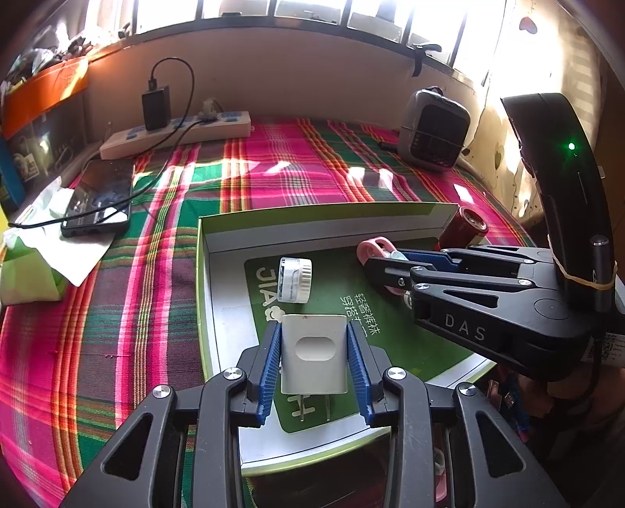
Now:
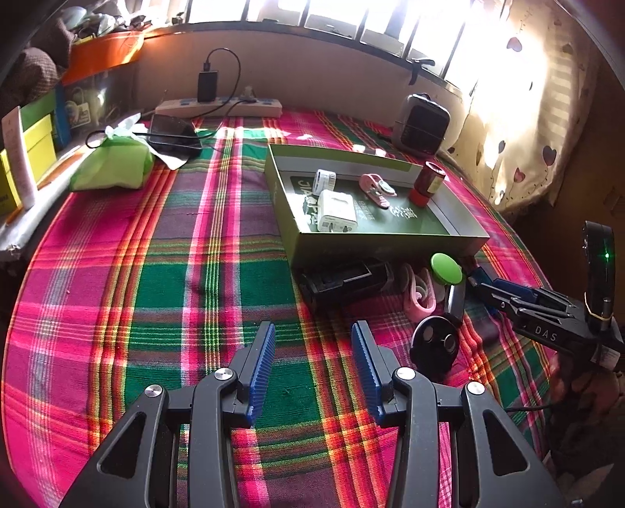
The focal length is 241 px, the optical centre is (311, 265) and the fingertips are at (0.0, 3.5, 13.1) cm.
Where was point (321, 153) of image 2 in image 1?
[292, 214]
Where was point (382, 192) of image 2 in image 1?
[394, 267]
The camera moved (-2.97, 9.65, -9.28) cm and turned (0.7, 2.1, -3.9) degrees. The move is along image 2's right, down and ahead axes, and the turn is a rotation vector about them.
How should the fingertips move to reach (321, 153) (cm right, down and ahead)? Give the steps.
Match in image 1: (292, 214)
Lens distortion: too large to triangulate
Estimated depth ≈ 26.0 cm
Right of the camera ≈ 1.1 cm
Down from the camera ≈ -13.1 cm
From the fingertips = (right, down, depth) − fingertips = (1.1, -13.1, 26.0) − (0.0, 3.5, 13.1) = (1.1, -16.6, 12.9) cm
Is that point where the fingertips would close? no
